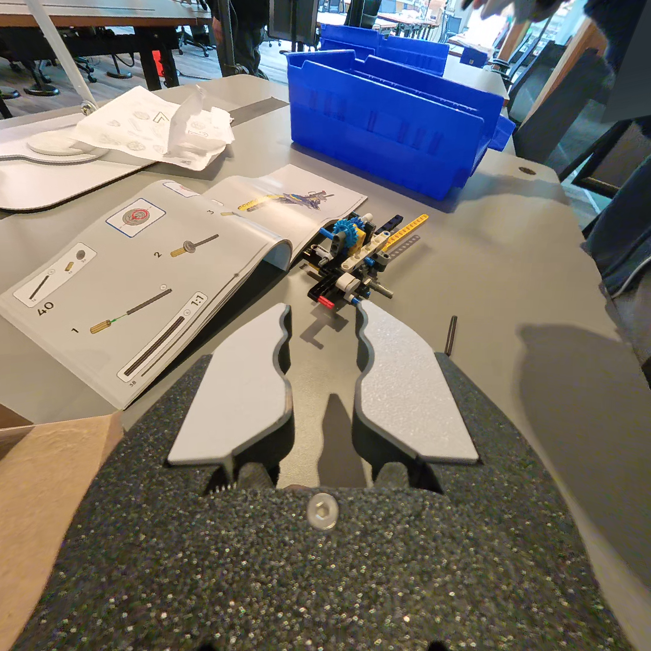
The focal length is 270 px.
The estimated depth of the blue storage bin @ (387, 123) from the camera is 35.9 cm.
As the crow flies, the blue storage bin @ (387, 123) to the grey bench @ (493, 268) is 23.3 cm.
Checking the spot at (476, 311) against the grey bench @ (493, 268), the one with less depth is the spot at (476, 311).
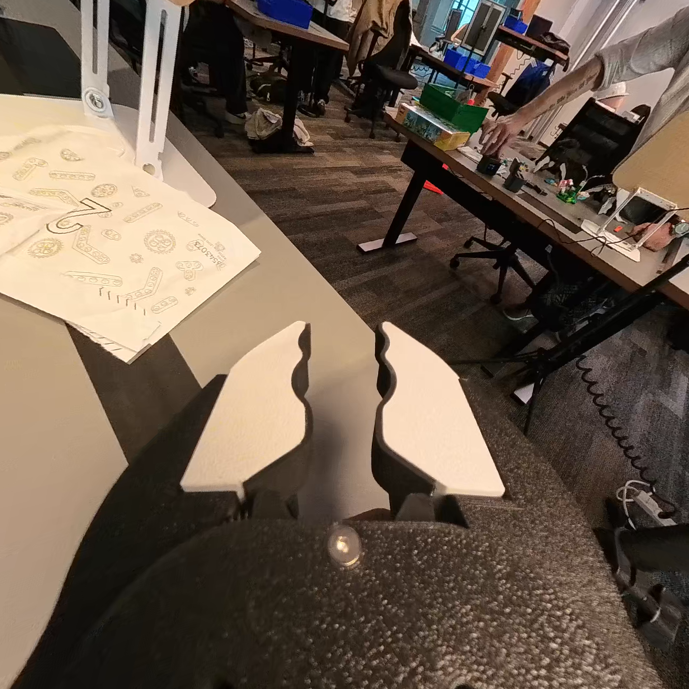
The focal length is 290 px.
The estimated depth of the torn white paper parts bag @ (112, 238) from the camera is 20.9 cm.
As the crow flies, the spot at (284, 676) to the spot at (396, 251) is 206.8 cm.
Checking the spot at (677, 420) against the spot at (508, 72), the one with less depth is the spot at (677, 420).
